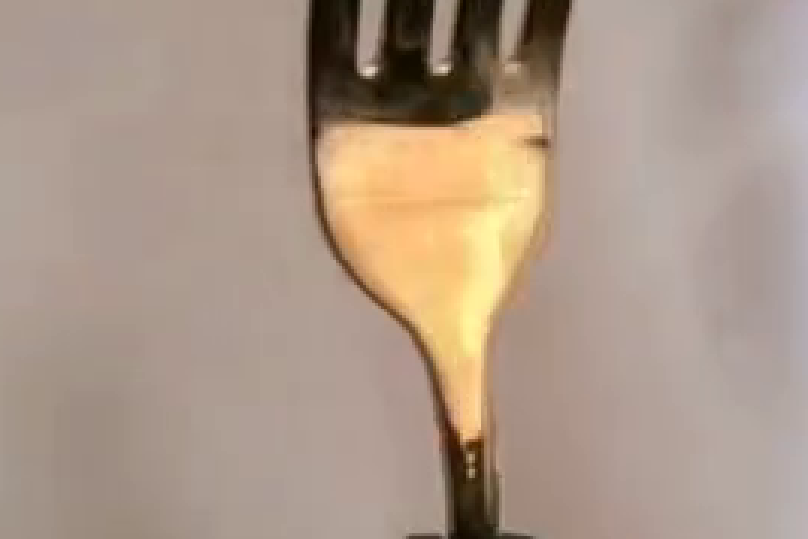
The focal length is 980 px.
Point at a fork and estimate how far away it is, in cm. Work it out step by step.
Pixel: (428, 116)
Endpoints: (320, 197), (541, 231)
Apparent size = √((541 − 320)² + (231 − 197)²) = 224 px
Physical size ≈ 2.2 cm
Distance = focal length × physical size / apparent size = 980 × 2.2 / 224 = 9.6 cm
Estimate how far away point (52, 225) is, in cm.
16.3
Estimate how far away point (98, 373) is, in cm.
16.3
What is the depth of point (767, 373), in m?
0.236
